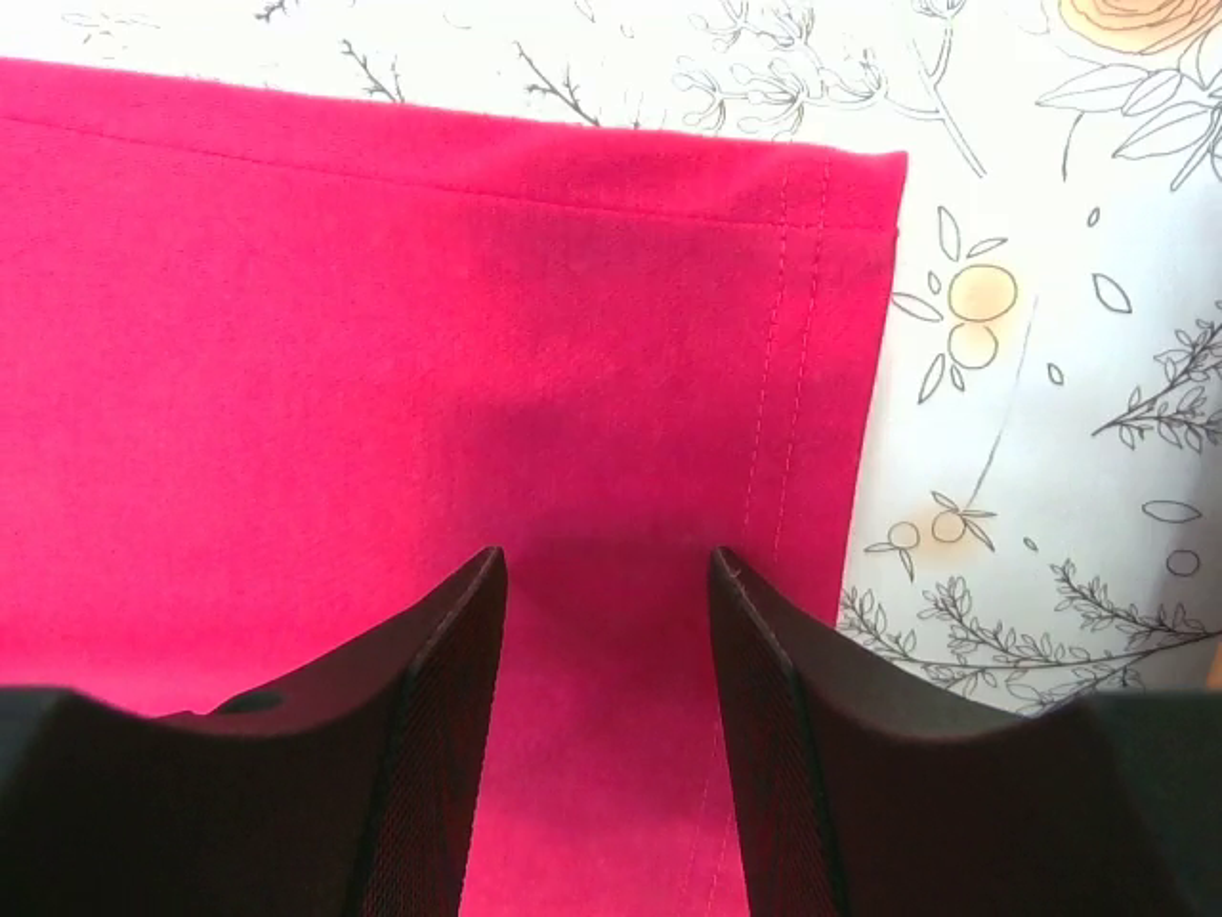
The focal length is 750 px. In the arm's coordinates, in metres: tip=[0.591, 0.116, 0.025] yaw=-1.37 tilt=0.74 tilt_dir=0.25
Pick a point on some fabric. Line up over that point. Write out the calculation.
Fabric: at (329, 348)
Going straight down, the gripper lands at: (606, 554)
Gap right in the image ≈ -0.057 m
Gap up in the image ≈ 0.042 m
Image right, in the arm's axes = (cos(yaw), sin(yaw)) = (cos(-1.37), sin(-1.37)) = (0.199, -0.980)
Image up, in the arm's axes = (-sin(yaw), cos(yaw)) = (0.980, 0.199)
Move = gap right · image right + gap up · image up = -0.057 · (0.199, -0.980) + 0.042 · (0.980, 0.199) = (0.030, 0.064) m
New position = tip + move = (0.591, 0.116) + (0.030, 0.064) = (0.621, 0.180) m
Length of the move = √(0.030² + 0.064²) = 0.071 m
Lined up before the move (within 0.02 m)? 0.071 ≥ 0.02, so no
